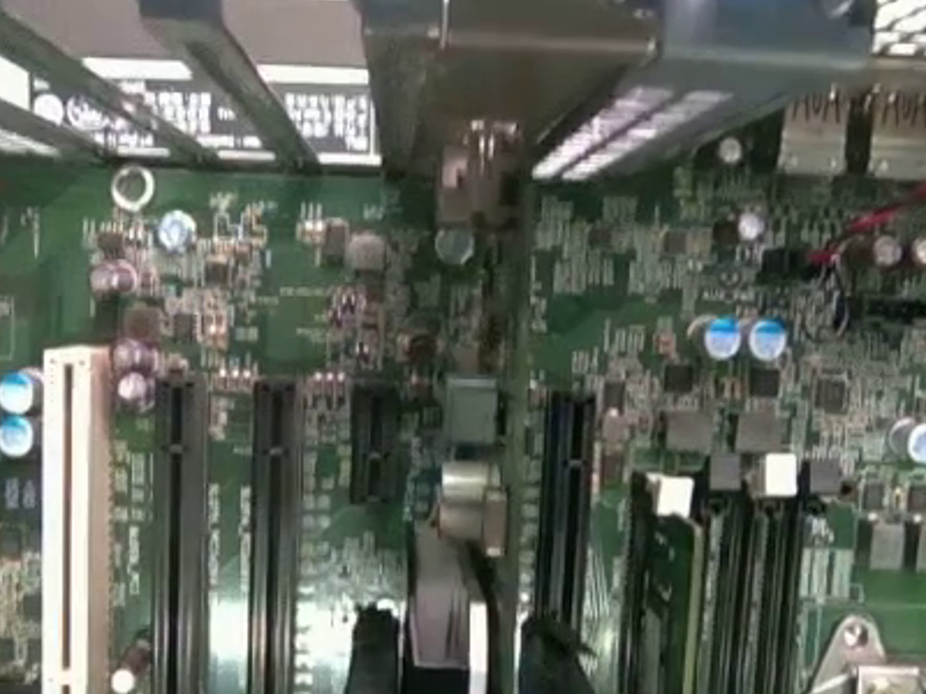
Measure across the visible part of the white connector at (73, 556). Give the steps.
Actual size ≈ 1.4 cm
Edge pixels: (43, 556), (110, 556)
Size in the image = 110 - 43 = 67 px
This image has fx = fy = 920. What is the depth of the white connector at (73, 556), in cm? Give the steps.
Distance from the camera = focal length · actual size / size in the image = 920 · 1.4 / 67 = 19.2 cm
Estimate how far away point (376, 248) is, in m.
0.192
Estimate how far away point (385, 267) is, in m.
0.193
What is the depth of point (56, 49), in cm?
10.0
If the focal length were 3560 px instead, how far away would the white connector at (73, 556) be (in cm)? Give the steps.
Distance from the camera = focal length · actual size / size in the image = 3560 · 1.4 / 67 = 74.4 cm
